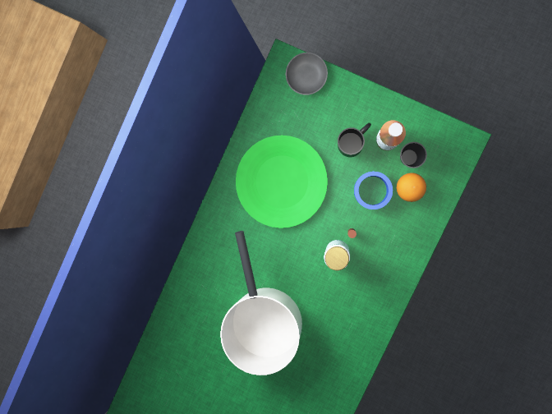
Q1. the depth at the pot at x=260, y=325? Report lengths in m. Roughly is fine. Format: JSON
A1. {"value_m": 1.3}

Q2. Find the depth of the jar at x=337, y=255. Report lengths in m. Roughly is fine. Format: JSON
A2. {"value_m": 1.1}

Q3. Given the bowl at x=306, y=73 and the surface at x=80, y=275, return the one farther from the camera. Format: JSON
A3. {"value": "bowl at x=306, y=73"}

